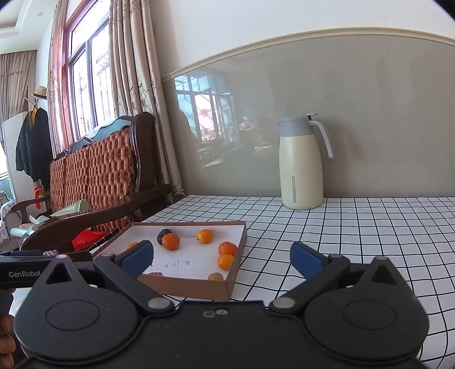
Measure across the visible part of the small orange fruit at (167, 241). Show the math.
True span ≈ 4.3 cm
Edges: (161, 241), (179, 241)
Span in pixels = 179 - 161 = 18 px
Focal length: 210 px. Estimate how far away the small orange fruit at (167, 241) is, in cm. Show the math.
Distance from the camera = focal length * true span / span in pixels = 210 * 4.3 / 18 = 50.2 cm
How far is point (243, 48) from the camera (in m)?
0.645
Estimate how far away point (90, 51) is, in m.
1.253
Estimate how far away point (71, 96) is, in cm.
159.2
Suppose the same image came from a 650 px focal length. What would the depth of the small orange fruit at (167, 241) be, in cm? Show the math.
Distance from the camera = focal length * true span / span in pixels = 650 * 4.3 / 18 = 155.3 cm
